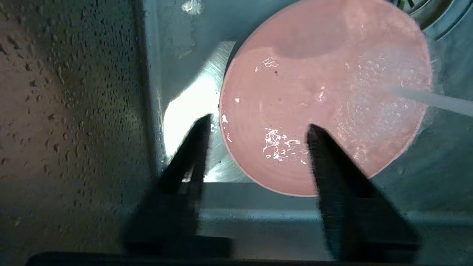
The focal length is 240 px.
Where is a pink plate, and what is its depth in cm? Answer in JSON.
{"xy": [337, 50], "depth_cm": 21.6}
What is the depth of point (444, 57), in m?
0.248
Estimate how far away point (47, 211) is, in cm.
10.9
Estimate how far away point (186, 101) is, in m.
0.239
